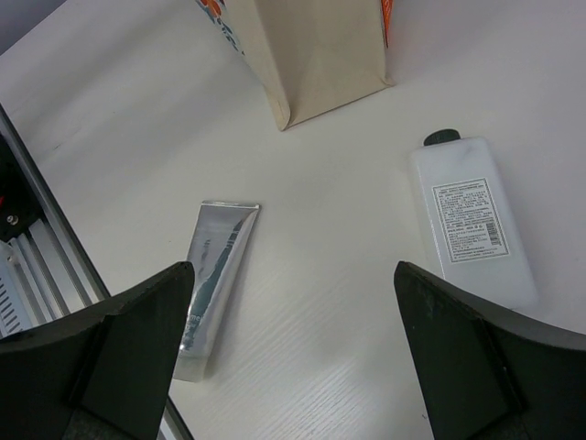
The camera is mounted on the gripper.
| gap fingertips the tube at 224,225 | 10.8 inches. |
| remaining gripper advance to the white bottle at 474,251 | 3.9 inches. |
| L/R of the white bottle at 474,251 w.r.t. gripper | Right. |
